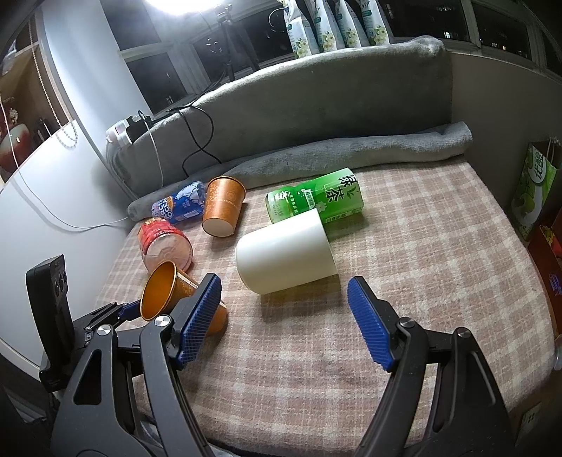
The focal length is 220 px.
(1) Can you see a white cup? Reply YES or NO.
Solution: YES.
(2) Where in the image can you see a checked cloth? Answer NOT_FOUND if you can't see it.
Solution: (404,246)
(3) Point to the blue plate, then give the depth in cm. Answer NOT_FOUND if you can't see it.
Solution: NOT_FOUND
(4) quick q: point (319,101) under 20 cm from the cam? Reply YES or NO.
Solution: NO.
